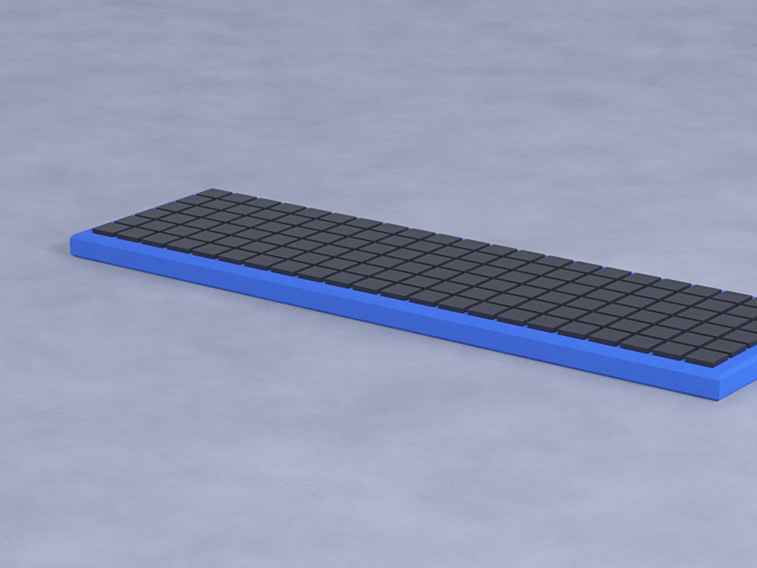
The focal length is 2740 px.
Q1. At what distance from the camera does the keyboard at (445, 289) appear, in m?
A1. 1.49 m

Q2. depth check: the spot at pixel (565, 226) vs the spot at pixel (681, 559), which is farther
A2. the spot at pixel (565, 226)

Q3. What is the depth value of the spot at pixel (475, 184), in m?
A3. 1.76 m

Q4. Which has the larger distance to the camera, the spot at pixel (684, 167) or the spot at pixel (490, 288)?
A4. the spot at pixel (684, 167)

